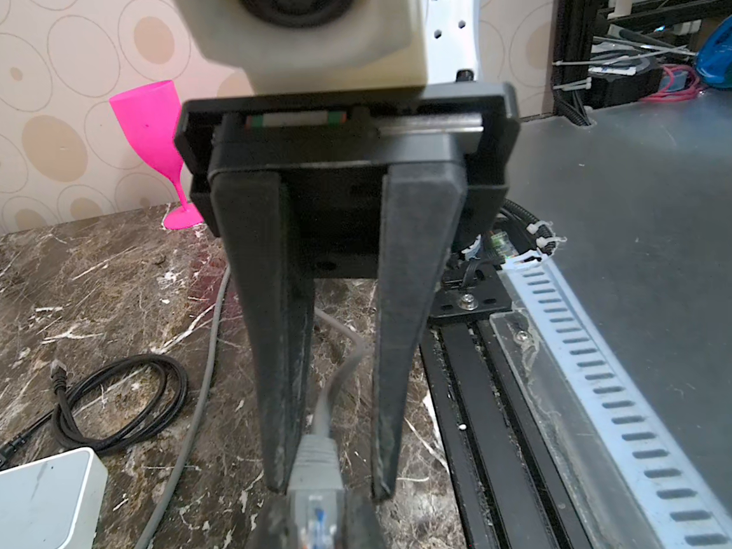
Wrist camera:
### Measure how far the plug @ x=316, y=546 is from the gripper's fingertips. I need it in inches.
0.4 in

